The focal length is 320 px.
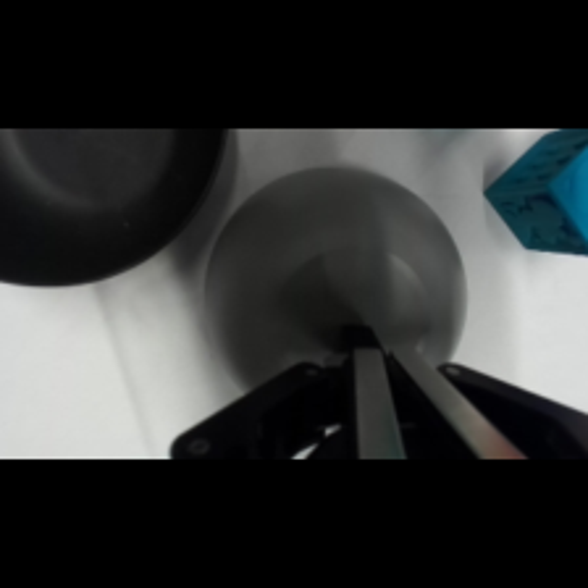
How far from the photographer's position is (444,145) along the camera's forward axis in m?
0.210

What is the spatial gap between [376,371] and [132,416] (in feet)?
0.665

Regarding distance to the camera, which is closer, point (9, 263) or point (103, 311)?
point (9, 263)

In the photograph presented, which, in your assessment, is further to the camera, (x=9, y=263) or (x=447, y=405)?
(x=9, y=263)

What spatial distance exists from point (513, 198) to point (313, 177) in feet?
0.417

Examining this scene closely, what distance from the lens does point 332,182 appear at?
0.602 ft

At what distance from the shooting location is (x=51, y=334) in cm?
21.4

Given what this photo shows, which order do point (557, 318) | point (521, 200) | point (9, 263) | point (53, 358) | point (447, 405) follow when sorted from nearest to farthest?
1. point (447, 405)
2. point (9, 263)
3. point (521, 200)
4. point (53, 358)
5. point (557, 318)

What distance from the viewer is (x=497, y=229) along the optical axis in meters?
0.225

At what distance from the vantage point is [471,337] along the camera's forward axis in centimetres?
24.0

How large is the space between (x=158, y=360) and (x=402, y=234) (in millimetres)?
181

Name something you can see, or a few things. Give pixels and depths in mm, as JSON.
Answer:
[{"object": "blue cube", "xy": [549, 195], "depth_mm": 176}]

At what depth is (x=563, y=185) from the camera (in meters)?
0.173

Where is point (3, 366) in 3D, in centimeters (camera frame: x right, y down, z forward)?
(-19.8, 4.7, 21.6)

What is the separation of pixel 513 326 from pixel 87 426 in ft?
1.062

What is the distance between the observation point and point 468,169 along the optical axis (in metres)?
0.214

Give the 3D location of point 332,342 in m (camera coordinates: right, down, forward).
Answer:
(0.019, 0.022, 0.159)

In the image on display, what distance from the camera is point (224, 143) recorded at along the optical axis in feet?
0.482
